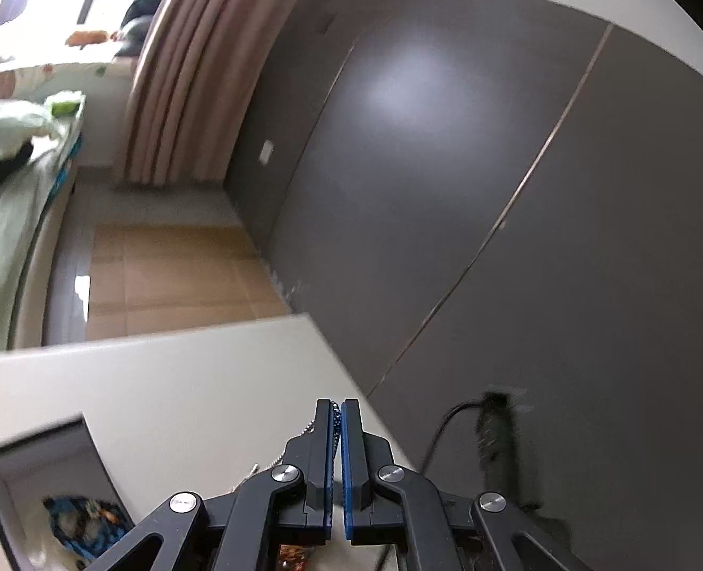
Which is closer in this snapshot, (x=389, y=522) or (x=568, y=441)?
(x=389, y=522)

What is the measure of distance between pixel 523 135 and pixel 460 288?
0.34 meters

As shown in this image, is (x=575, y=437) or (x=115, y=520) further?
(x=575, y=437)

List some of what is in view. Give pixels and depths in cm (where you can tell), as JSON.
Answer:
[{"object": "dark wardrobe wall", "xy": [492, 194], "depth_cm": 58.3}, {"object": "black box", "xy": [46, 486]}, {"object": "silver chain", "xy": [307, 430]}, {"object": "white table", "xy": [184, 380], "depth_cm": 27.6}]

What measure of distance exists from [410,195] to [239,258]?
750 millimetres

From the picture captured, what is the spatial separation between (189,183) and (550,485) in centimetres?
185.0

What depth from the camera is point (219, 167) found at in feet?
4.96

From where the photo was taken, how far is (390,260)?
0.78m

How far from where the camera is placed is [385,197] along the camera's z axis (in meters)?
0.79

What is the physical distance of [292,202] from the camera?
1110 mm

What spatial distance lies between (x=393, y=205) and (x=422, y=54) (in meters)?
0.43

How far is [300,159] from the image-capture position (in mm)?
1074

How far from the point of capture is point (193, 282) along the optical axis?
1.00 meters

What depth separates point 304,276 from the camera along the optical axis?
105.6 centimetres

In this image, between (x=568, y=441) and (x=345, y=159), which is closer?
(x=568, y=441)

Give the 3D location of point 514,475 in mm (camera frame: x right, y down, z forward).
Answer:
(100, 109, 153)

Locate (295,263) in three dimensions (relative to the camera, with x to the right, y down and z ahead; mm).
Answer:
(-187, -76, 1098)

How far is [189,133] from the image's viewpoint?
1.27m
